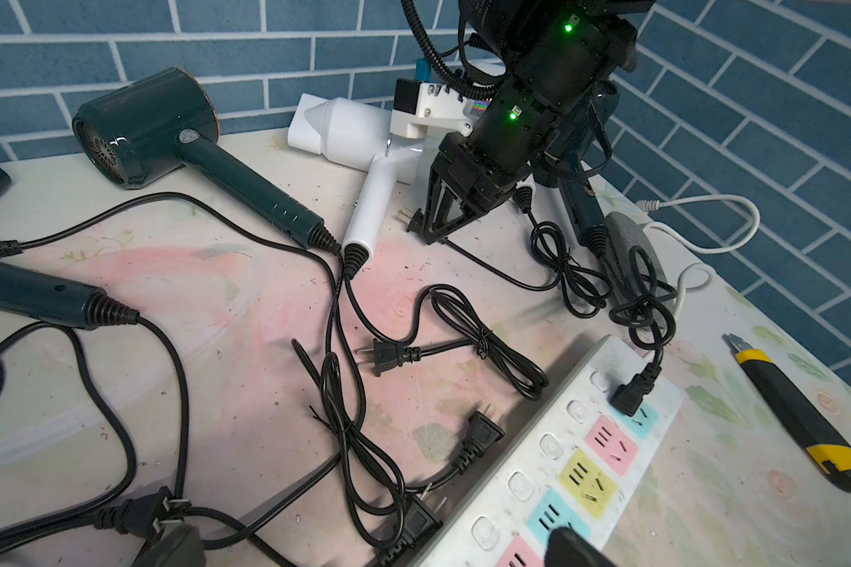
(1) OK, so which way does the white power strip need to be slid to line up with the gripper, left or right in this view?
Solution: left
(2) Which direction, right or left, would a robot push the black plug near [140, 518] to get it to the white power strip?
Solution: right
